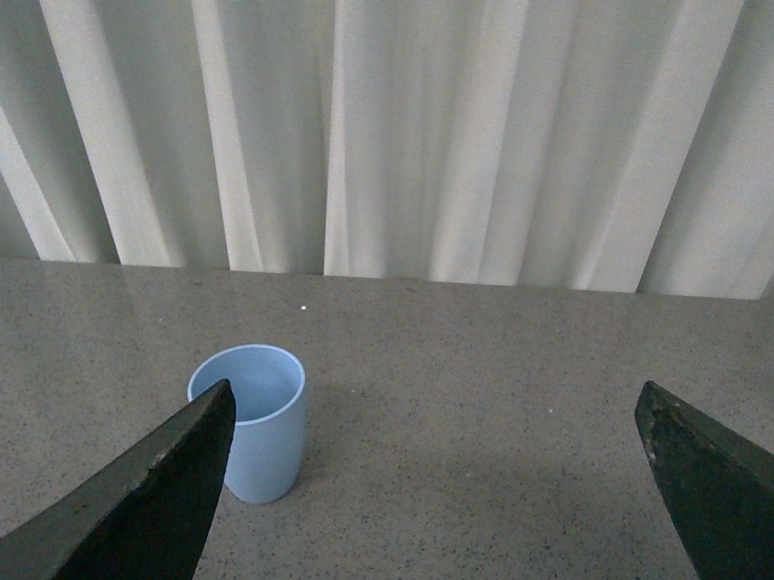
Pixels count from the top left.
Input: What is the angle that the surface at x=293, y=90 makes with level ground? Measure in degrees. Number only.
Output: 86
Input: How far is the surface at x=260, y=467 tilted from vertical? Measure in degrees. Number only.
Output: 10
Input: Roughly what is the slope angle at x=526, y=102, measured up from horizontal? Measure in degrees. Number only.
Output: 85
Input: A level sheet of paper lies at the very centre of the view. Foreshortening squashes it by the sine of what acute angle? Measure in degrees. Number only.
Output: 31
